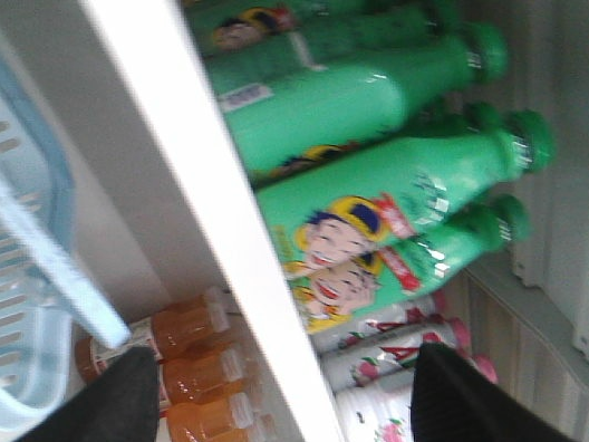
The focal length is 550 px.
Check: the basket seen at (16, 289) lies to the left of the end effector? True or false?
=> true
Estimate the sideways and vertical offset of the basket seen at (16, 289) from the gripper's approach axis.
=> left by 7.1 in, down by 3.7 in
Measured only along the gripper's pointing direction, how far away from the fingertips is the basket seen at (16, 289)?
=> 9.4 in
